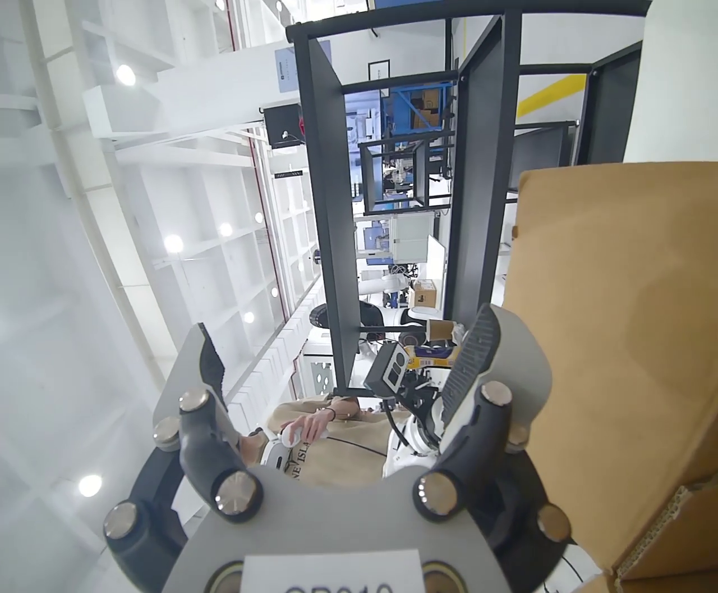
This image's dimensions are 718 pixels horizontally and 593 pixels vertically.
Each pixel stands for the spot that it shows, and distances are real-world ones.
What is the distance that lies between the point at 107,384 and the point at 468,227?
14.498 ft

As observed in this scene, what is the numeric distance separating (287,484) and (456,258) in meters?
0.814

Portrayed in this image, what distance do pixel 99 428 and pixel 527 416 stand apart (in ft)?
15.280

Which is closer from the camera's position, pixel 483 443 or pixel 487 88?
pixel 483 443

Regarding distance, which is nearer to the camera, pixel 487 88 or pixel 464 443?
pixel 464 443

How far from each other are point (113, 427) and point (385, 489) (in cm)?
474.3

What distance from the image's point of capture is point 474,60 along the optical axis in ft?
1.799

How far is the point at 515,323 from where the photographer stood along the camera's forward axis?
8.5cm

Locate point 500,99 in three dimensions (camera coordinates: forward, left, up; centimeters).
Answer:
(42.9, -25.1, 33.2)

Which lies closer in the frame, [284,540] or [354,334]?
[284,540]

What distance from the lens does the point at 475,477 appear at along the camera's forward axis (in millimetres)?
60

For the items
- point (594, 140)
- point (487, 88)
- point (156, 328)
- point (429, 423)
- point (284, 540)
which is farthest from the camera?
point (156, 328)

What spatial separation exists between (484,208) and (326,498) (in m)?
0.590

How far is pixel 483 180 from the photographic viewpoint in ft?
1.762

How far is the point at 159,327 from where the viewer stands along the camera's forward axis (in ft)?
12.201

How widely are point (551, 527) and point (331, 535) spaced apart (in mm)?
54

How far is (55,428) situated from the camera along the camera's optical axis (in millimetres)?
2709

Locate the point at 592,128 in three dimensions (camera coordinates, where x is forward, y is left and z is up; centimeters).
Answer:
(65.4, -63.6, 44.6)

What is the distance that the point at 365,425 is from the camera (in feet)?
2.903

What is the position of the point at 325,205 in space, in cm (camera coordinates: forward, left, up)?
(55.1, 5.4, 18.3)

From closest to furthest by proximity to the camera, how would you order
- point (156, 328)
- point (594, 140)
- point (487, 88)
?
point (487, 88), point (594, 140), point (156, 328)

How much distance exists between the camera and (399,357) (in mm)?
350

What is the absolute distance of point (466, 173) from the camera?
0.682 metres
